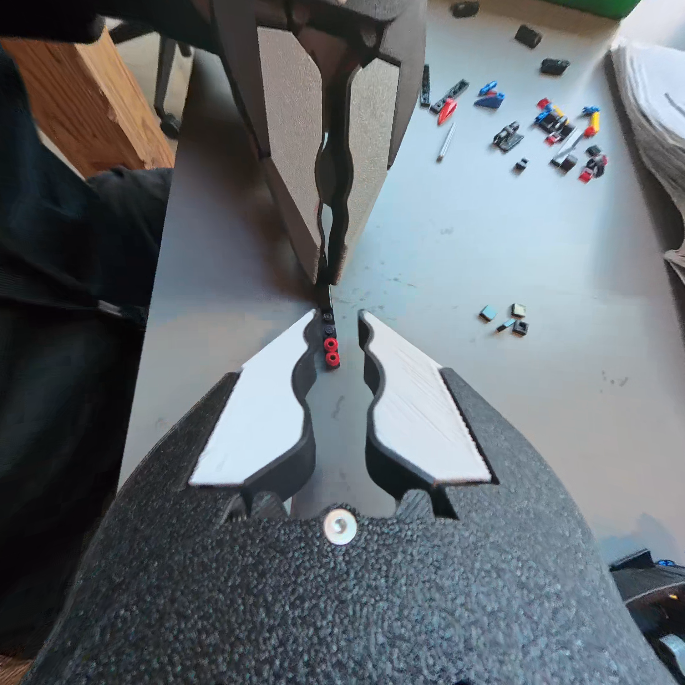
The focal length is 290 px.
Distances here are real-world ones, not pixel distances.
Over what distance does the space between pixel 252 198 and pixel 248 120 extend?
3.13 inches

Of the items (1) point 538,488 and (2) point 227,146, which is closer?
(1) point 538,488

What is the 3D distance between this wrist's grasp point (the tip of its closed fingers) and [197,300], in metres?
0.09

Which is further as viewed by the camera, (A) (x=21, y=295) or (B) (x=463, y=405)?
(A) (x=21, y=295)

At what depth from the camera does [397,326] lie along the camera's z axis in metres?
0.17

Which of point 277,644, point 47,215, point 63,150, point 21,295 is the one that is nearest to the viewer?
point 277,644

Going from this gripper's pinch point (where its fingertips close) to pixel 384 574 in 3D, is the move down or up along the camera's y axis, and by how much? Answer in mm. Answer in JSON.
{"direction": "down", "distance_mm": 51}

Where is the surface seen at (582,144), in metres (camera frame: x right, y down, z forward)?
(0.202, -0.167, 0.242)

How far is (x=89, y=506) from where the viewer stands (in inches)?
7.72

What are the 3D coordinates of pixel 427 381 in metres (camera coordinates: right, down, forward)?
(0.027, 0.012, 0.091)

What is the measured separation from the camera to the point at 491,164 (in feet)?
0.73

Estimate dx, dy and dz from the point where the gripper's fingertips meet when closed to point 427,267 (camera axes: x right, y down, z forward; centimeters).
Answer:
(5.6, -3.6, 3.7)

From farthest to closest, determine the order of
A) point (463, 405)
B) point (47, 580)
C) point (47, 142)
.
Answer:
point (47, 142), point (47, 580), point (463, 405)

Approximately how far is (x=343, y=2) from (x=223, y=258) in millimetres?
126

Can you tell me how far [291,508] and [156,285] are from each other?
0.14 m

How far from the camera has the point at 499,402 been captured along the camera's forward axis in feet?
0.55

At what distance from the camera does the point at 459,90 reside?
24.1cm

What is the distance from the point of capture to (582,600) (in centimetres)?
4.6

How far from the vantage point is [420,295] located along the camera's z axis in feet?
0.60

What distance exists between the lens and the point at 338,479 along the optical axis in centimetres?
14.6

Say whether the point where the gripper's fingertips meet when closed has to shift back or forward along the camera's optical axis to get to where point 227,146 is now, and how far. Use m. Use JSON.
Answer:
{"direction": "forward", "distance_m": 0.050}

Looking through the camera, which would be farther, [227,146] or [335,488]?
[227,146]

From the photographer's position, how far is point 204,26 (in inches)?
7.24

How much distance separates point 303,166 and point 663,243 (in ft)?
0.90

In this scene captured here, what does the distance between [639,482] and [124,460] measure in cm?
27.3

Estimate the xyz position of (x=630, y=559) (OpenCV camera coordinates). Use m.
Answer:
(0.146, 0.110, 0.145)

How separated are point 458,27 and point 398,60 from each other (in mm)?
240
